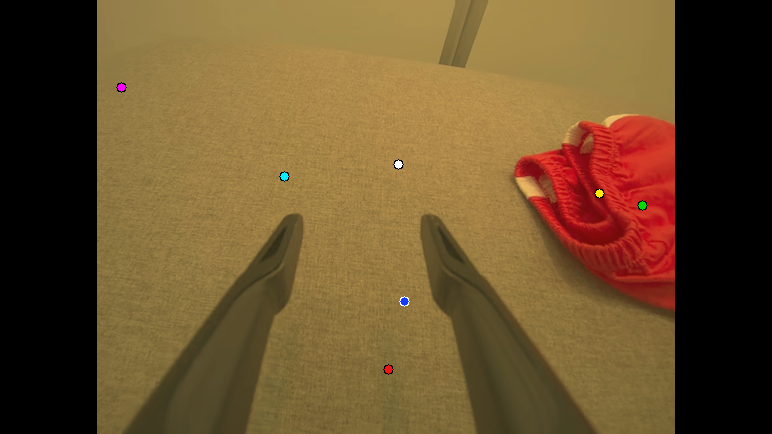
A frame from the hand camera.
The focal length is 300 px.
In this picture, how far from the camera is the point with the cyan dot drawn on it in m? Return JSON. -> {"estimate_m": 0.200}
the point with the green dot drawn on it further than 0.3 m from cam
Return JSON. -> {"estimate": false}
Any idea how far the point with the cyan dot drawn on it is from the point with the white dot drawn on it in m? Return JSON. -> {"estimate_m": 0.087}
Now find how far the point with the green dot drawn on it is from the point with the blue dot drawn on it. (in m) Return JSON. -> {"estimate_m": 0.176}
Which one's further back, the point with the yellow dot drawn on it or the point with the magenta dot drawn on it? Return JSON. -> {"estimate": "point with the magenta dot drawn on it"}
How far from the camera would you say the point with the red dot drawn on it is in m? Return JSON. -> {"estimate_m": 0.144}
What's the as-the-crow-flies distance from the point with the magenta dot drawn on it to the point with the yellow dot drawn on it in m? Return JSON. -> {"estimate_m": 0.420}
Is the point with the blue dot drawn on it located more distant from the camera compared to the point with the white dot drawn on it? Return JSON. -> {"estimate": false}
